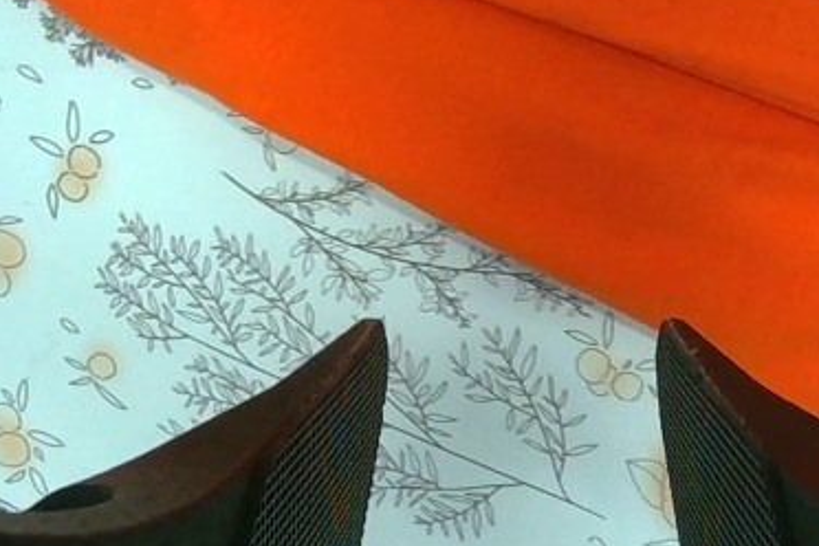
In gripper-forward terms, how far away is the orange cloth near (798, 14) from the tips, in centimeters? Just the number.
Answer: 8.5
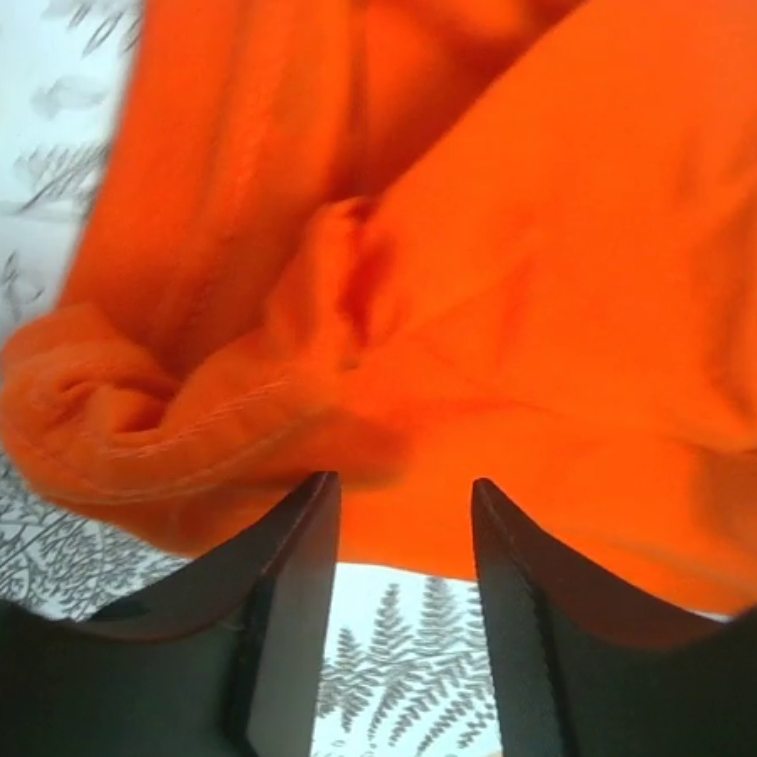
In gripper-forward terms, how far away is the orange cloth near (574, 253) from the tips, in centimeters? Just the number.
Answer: 7.0
